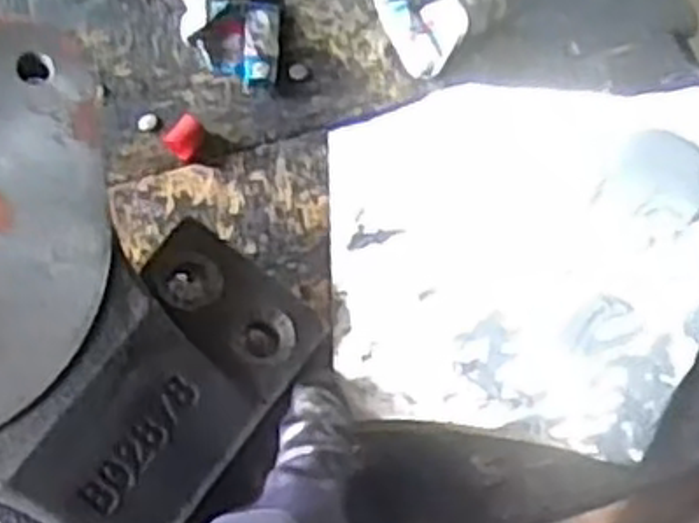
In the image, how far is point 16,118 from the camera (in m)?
0.340

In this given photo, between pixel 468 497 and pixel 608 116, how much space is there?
157 millimetres

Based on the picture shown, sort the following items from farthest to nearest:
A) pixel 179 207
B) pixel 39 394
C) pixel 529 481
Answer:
pixel 179 207
pixel 529 481
pixel 39 394

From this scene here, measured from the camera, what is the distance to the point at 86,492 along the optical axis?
33.5cm

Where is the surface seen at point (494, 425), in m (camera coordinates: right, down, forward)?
(0.049, 0.056, 0.373)

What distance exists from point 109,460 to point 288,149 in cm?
14.8

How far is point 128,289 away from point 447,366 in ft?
0.372

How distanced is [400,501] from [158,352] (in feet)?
0.305

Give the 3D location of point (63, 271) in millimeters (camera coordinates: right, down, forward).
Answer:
(-87, 3, 334)

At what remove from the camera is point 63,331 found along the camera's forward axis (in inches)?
13.05

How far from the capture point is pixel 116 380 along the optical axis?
1.110 ft

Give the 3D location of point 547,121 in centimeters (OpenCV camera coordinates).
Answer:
(7.6, -5.4, 42.2)

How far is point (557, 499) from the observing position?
374 mm

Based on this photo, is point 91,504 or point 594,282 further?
point 594,282

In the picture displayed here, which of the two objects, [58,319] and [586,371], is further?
[586,371]

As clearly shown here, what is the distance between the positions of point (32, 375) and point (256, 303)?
0.273 feet

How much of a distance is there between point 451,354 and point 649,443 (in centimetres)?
7.3

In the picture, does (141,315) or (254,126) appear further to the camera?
(254,126)

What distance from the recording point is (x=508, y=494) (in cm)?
37.2

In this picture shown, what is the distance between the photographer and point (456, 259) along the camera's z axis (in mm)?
398

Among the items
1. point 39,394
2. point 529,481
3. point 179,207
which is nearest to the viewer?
point 39,394

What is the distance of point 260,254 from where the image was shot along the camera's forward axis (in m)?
0.410

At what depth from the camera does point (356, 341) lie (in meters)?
0.386
